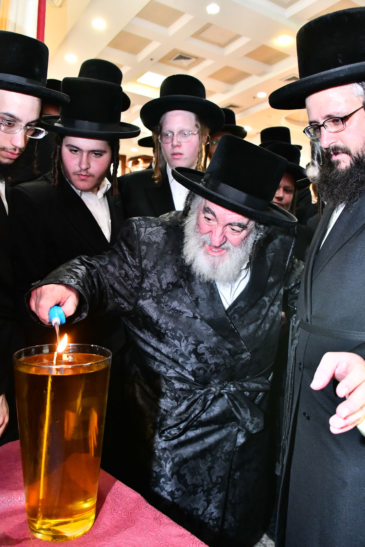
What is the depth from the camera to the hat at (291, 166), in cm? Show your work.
Opposite edges: (274, 142), (308, 185)
True span across the view: about 27.1 cm
Apparent span = sqrt((308 - 274)^2 + (185 - 142)^2) = 55 px
Focal length: about 430 px
Depth = focal length * true span / apparent span = 430 * 27.1 / 55 = 211.9 cm
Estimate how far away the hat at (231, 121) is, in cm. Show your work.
Opposite edges: (220, 129), (246, 135)
True span across the view: about 15.3 cm
Apparent span = sqrt((246 - 220)^2 + (135 - 129)^2) = 27 px
Depth = focal length * true span / apparent span = 430 * 15.3 / 27 = 243.7 cm
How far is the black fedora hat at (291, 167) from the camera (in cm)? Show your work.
Opposite edges: (274, 141), (308, 185)
True span across the view: about 27.2 cm
Apparent span = sqrt((308 - 274)^2 + (185 - 141)^2) = 56 px
Depth = focal length * true span / apparent span = 430 * 27.2 / 56 = 208.9 cm
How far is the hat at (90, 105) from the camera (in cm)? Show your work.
Opposite edges: (41, 119), (139, 133)
True span across the view: about 29.8 cm
Apparent span = sqrt((139 - 41)^2 + (133 - 119)^2) = 99 px
Depth = focal length * true span / apparent span = 430 * 29.8 / 99 = 129.4 cm
